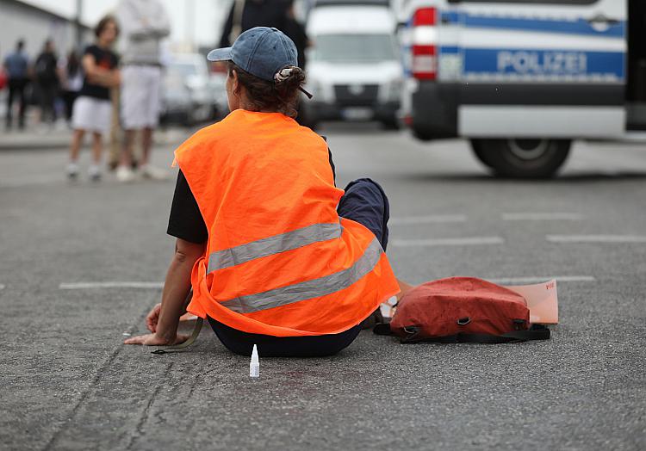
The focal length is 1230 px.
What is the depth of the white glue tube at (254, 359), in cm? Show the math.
Endpoints: (254, 344), (254, 378)
True span: about 11.5 cm
Apparent span = 378 - 344 = 34 px
Distance from the camera = focal length * true span / apparent span = 1230 * 11.5 / 34 = 416.0 cm
